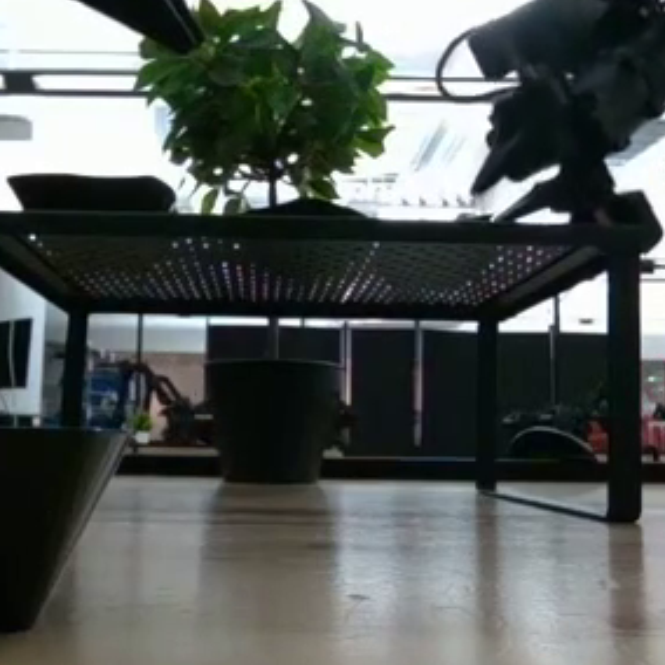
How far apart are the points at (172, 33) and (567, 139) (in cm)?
27.3
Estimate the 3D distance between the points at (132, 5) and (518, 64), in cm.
25.2
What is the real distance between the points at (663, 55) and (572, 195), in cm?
11.9
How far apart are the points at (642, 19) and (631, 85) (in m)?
0.09
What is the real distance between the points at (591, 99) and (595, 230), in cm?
10.6
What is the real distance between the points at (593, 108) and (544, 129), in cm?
4.3
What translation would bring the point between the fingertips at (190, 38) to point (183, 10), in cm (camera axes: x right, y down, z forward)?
-0.6, -2.2, 0.8
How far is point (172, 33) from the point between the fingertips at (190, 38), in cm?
2.5
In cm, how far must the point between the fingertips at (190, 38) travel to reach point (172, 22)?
2.8
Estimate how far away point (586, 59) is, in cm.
57.2
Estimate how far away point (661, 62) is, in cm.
51.4
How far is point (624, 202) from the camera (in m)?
0.53
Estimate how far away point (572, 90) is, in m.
0.49
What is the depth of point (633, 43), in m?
0.52
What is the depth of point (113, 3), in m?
0.47
